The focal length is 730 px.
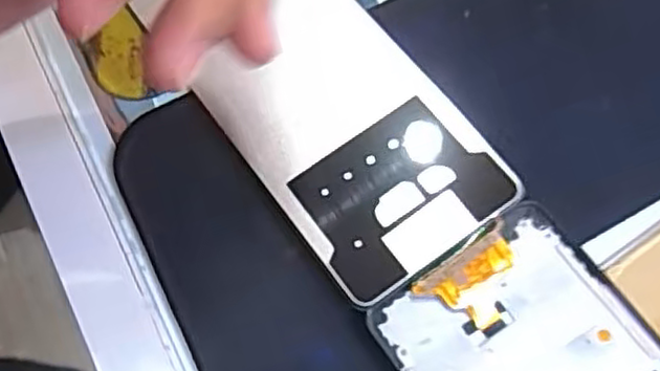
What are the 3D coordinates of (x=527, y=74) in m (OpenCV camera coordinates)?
(0.074, -0.042, 0.288)

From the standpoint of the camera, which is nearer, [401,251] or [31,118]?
[401,251]

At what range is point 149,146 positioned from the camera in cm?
27.7

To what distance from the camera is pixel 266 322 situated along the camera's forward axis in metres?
0.26

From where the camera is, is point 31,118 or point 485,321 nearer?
point 485,321

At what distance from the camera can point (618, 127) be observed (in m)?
0.28

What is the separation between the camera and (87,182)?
0.28 meters

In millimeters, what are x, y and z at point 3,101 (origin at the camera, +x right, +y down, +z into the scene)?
(-130, -34, 280)

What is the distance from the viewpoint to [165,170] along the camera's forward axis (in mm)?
275

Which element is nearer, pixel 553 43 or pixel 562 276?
pixel 562 276

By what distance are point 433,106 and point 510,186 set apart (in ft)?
0.13

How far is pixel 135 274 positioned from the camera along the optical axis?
0.875 ft

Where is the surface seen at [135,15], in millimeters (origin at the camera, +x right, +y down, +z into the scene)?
(-78, -68, 287)

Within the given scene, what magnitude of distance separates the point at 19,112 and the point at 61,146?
2.2 cm

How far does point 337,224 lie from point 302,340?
4.2 centimetres

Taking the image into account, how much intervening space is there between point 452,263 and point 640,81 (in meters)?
0.10

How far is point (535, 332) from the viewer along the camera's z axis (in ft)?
0.82

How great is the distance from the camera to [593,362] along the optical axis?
24.7 cm

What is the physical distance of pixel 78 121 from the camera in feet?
0.93

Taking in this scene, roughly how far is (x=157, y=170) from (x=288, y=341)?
0.08 metres

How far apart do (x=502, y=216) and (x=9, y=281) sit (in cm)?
126.8
